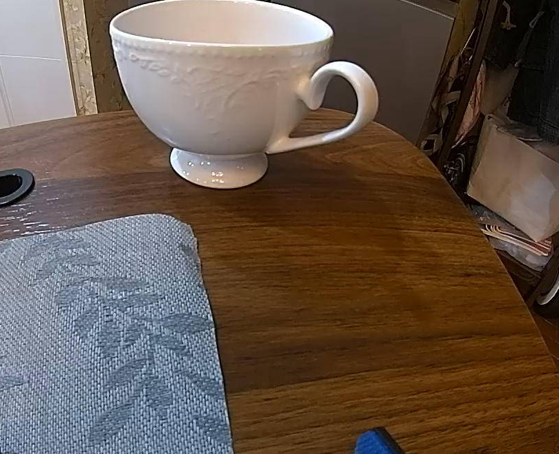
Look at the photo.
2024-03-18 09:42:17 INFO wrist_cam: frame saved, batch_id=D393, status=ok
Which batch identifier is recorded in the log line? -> Batch identifier D393
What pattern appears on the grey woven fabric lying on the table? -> The fabric bears a pattern of darker grey leaves on stems.
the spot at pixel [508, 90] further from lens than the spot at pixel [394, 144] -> yes
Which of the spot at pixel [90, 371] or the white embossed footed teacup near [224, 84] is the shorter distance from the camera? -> the spot at pixel [90, 371]
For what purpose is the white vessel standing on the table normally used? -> It is normally used for drinking hot beverages such as tea.
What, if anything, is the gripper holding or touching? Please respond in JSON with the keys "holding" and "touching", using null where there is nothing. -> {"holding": null, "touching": null}
